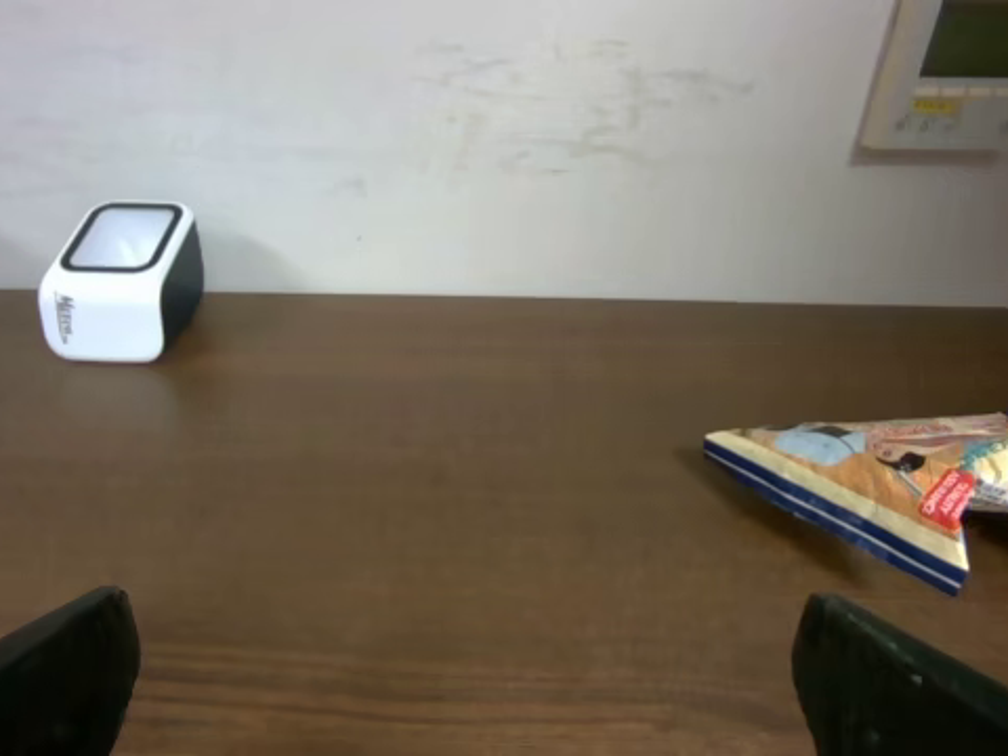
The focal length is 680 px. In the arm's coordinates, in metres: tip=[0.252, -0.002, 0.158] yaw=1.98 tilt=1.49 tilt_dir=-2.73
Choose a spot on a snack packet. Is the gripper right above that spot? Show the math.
Snack packet: at (880, 481)
Spot straight below the gripper: below the picture
Gap right in the picture ≈ 0.191 m
Gap up in the picture ≈ 0.181 m
Picture right, in the arm's axes = (cos(yaw), sin(yaw)) = (cos(1.98), sin(1.98)) = (-0.398, 0.917)
Picture up, in the arm's axes = (-sin(yaw), cos(yaw)) = (-0.917, -0.398)
Move = gap right × picture right + gap up × picture up = 0.191 × (-0.398, 0.917) + 0.181 × (-0.917, -0.398) = (-0.242, 0.103) m
New position = tip + move = (0.252, -0.002) + (-0.242, 0.103) = (0.010, 0.101) m
Distance to move = √((-0.242)² + 0.103²) = 0.263 m
Lined up (within 0.02 m)? 0.263 ≥ 0.02, so no
